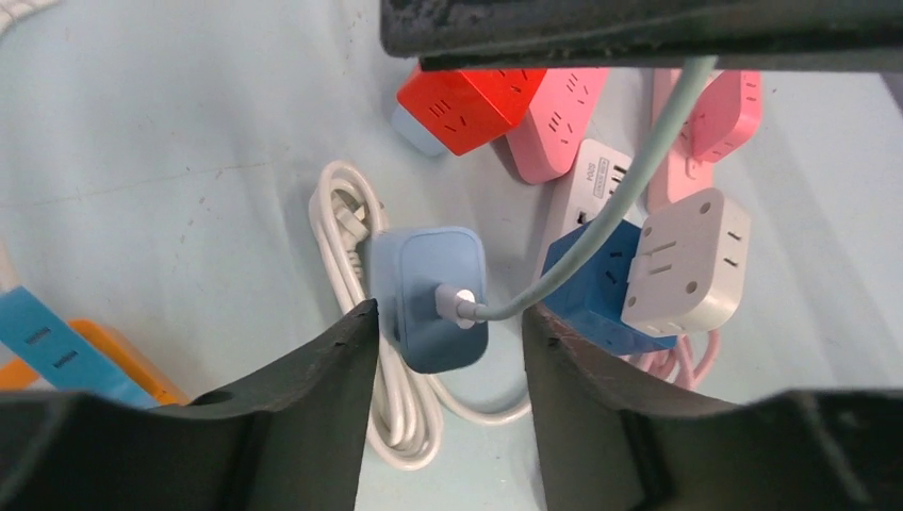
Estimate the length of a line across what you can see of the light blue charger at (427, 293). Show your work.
Actual size ~ 4.2 cm
Edges: (425, 229), (431, 372)
Apparent size = sqrt((431 - 425)**2 + (372 - 229)**2) = 143 px
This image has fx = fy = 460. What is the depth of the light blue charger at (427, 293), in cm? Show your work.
Depth = focal length * actual size / apparent size = 460 * 4.2 / 143 = 13.5 cm
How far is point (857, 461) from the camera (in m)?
0.031
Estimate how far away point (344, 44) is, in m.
0.340
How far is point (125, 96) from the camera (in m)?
0.281
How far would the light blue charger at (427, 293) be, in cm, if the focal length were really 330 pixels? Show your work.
Depth = focal length * actual size / apparent size = 330 * 4.2 / 143 = 9.7 cm
